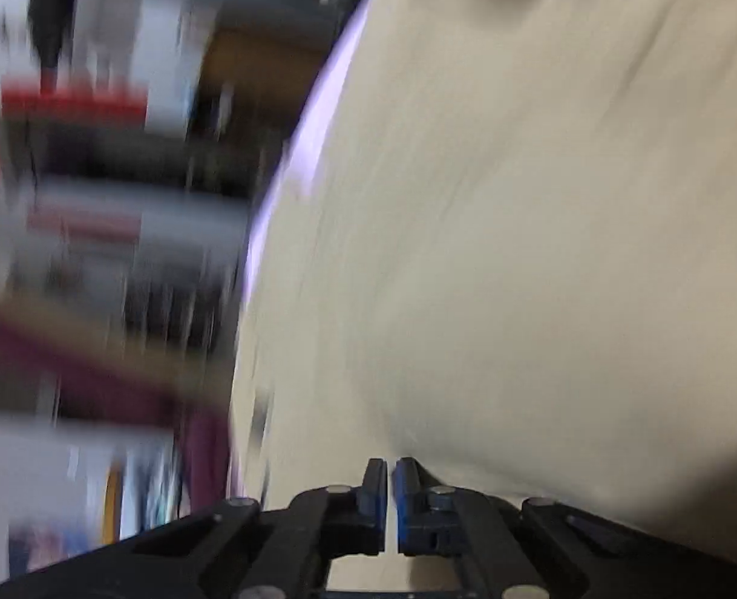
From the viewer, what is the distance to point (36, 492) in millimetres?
2967

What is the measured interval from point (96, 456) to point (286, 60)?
11.285ft

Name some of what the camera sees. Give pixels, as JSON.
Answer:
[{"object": "tan garment", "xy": [568, 216]}]

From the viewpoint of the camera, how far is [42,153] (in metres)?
3.01

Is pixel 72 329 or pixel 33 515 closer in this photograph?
pixel 72 329

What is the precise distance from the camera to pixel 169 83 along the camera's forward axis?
228.2 centimetres

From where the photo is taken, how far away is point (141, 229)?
3470mm

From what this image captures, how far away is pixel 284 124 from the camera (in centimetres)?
225.3

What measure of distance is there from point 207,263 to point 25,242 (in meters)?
1.93

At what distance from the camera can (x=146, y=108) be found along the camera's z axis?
2419 mm

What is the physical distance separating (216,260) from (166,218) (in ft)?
1.99

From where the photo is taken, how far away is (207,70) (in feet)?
6.24

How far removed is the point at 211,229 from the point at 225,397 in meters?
3.23

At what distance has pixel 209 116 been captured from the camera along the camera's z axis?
2.17 m

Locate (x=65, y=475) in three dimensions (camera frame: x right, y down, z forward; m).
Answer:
(-2.774, 1.450, 3.145)

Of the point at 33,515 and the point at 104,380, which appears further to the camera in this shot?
the point at 33,515

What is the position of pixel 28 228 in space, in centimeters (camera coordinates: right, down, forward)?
(-311.7, -77.6, 324.3)

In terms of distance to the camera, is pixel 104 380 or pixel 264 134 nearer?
pixel 104 380
